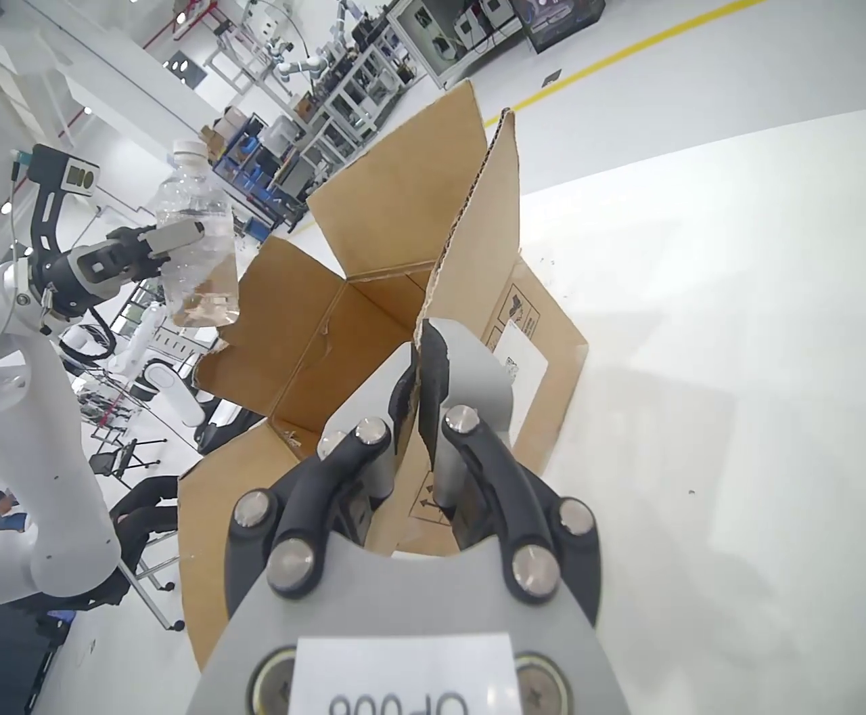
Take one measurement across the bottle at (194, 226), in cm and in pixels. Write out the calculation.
Real span ≈ 18.3 cm
Edge pixels: (188, 140), (203, 326)
Apparent span = √((203 - 188)² + (326 - 140)²) = 187 px
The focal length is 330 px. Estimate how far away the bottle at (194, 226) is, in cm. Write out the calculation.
Distance = focal length × real span / apparent span = 330 × 18.3 / 187 = 32.3 cm
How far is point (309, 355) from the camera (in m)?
0.45
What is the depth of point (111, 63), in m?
3.93
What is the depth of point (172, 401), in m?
1.93
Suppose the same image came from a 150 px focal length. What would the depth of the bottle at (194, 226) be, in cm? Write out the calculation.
Distance = focal length × real span / apparent span = 150 × 18.3 / 187 = 14.7 cm
